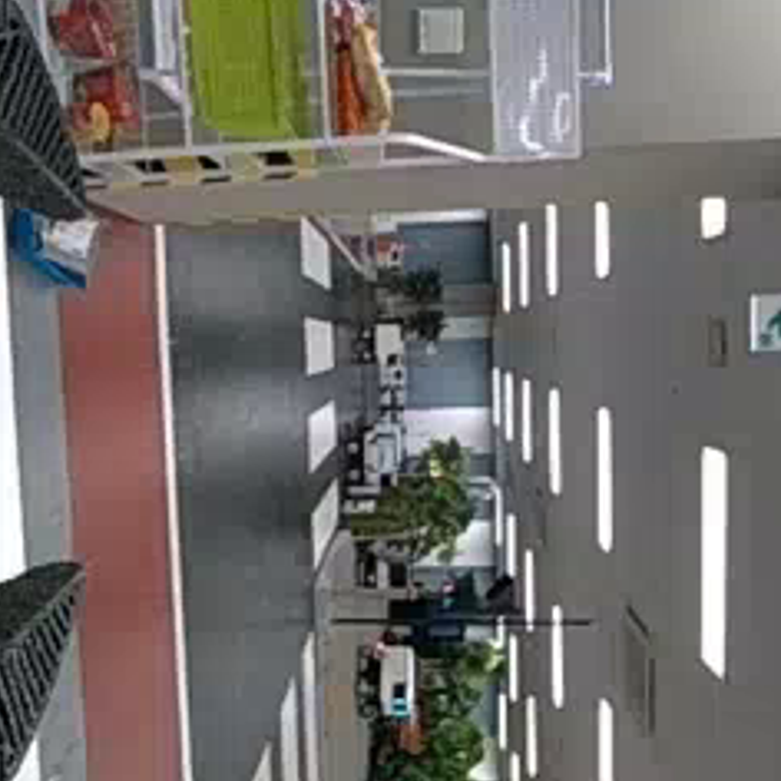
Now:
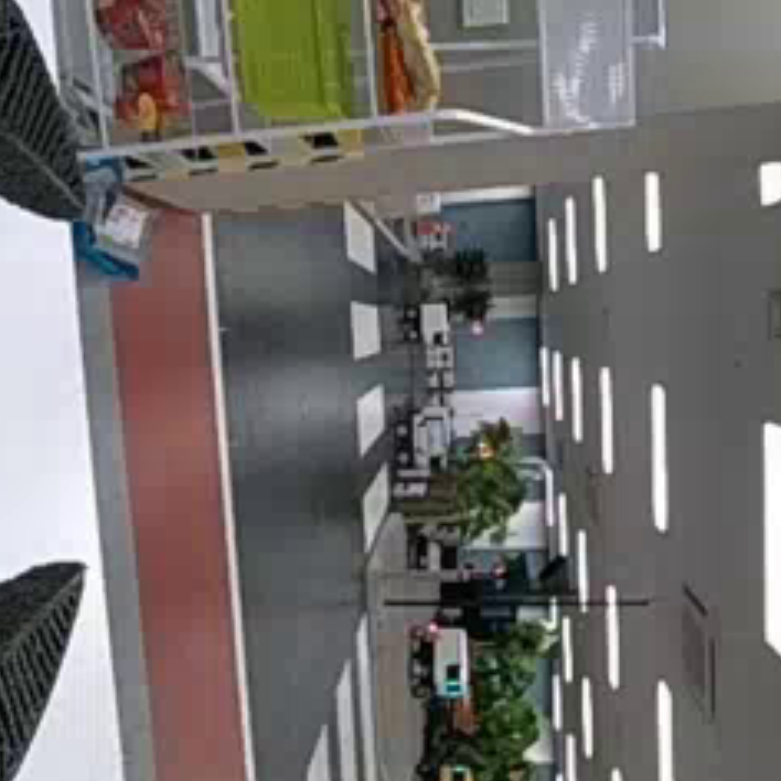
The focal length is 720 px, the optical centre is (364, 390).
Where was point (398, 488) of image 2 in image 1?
[348, 504]
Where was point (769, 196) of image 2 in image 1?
[710, 230]
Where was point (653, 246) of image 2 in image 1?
[601, 273]
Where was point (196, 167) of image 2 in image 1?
[148, 178]
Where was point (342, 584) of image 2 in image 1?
[289, 599]
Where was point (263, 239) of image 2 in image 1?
[215, 253]
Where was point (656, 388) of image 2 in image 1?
[603, 412]
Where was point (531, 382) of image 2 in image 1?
[482, 402]
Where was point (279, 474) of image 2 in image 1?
[226, 488]
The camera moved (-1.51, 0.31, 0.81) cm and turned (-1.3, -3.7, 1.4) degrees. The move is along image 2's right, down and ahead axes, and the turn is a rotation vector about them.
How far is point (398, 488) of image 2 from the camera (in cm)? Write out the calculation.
In image 1: (348, 504)
Lens distortion: small
Without the rotation = (348, 504) rotated by (1.3, 3.7, -1.4) degrees = (397, 487)
Parallax in x = 397 - 398 = -1 px, too small to triangulate
Estimated depth ≈ 919.9 cm
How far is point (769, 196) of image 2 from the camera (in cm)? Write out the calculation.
In image 1: (710, 230)
Lens distortion: small
Without the rotation = (710, 230) rotated by (1.3, 3.7, -1.4) degrees = (767, 198)
Parallax in x = 767 - 769 = -2 px, too small to triangulate
Estimated depth ≈ 372.6 cm
